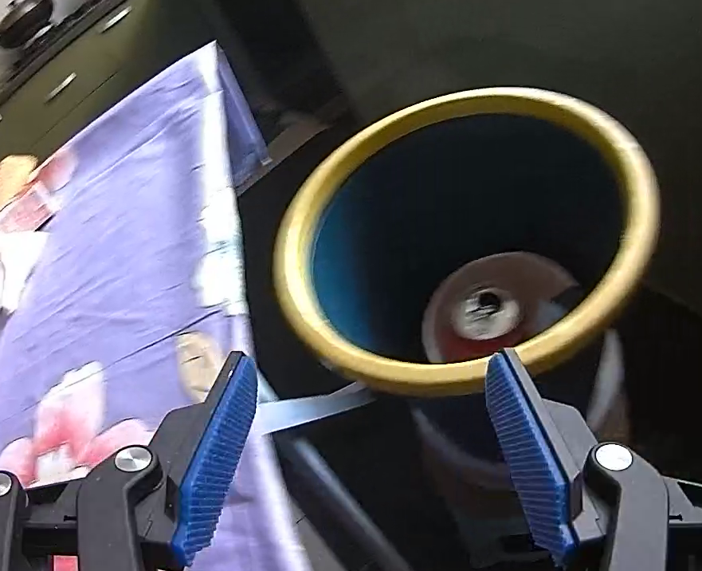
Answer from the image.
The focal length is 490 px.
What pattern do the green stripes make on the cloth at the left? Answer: The cloth at the left has no green stripes; it is purple with a flower print.
Give me the depth of the can at (486,313). Measure in m. Format: JSON Answer: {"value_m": 0.387}
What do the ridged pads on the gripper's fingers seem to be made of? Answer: They seem to be made of rubber or a soft plastic.
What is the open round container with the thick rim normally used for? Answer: Holding rubbish
